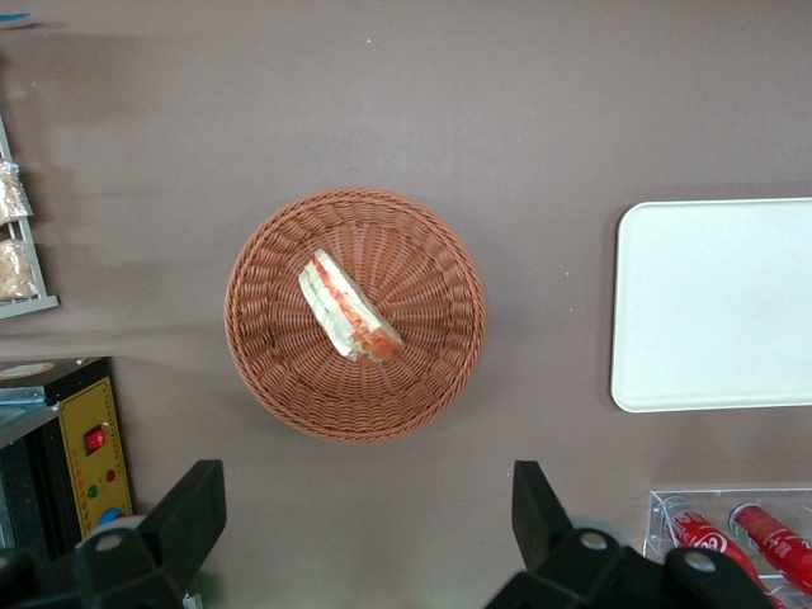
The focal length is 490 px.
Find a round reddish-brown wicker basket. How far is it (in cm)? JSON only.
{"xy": [401, 254], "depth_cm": 58.3}
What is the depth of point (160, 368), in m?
0.611
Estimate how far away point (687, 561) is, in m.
0.096
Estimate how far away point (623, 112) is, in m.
0.571
